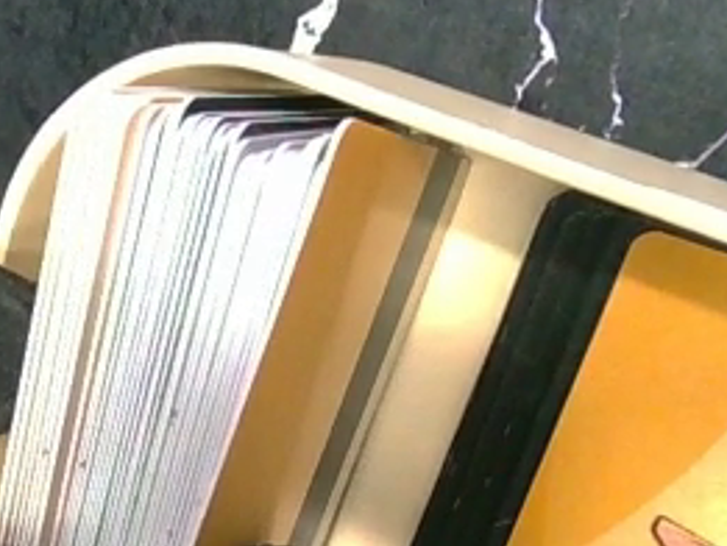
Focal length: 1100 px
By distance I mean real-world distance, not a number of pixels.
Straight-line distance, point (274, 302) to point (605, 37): 7.1 centimetres.
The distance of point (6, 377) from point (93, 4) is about 8.0 centimetres.
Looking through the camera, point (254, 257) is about 12.1 centimetres away.
